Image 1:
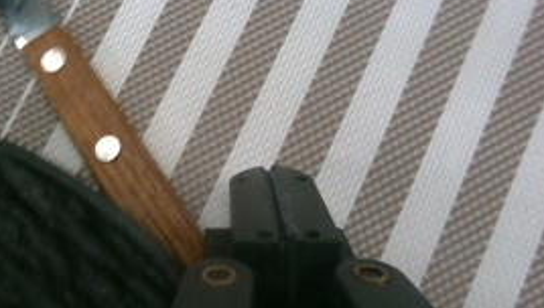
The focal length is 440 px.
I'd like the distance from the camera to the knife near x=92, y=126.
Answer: 10.2 cm
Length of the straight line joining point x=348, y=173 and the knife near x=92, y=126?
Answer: 6.4 cm
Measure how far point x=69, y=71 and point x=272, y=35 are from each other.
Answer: 5.3 cm
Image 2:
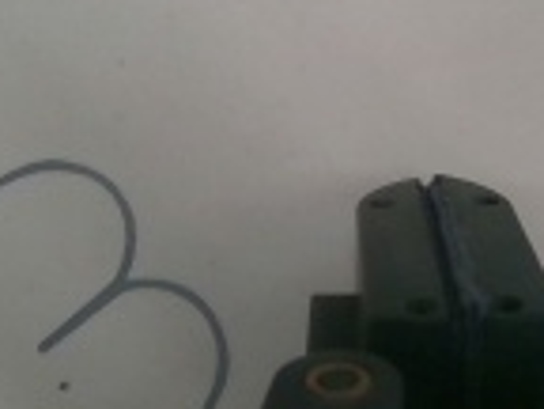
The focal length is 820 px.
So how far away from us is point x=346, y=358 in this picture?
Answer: 7.4 cm
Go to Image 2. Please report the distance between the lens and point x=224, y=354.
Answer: 11.9 cm
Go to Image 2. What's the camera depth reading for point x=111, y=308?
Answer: 12.3 cm
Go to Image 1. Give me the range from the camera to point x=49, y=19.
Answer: 11.5 cm
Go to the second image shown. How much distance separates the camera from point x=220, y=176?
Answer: 12.1 cm
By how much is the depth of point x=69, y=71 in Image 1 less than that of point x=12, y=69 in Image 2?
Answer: 2.5 cm
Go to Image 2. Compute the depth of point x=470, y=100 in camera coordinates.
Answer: 11.3 cm
